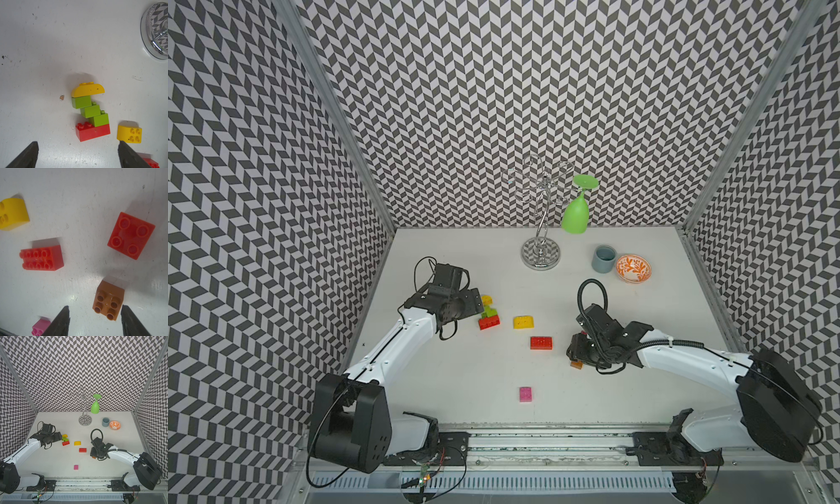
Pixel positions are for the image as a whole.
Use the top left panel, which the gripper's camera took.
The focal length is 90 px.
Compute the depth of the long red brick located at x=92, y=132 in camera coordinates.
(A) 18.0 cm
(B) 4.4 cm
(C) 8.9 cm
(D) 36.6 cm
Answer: (A) 18.0 cm
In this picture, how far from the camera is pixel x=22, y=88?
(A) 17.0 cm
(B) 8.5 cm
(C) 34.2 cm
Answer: (A) 17.0 cm
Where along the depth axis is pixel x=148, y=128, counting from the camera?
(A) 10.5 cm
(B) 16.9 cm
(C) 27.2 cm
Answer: (C) 27.2 cm
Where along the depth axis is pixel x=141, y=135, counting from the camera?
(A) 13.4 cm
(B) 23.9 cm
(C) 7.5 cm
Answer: (B) 23.9 cm
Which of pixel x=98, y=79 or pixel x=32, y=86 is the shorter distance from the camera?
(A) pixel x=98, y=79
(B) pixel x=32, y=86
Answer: (B) pixel x=32, y=86
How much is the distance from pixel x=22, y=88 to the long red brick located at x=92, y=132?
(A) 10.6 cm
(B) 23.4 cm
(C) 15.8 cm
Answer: (C) 15.8 cm
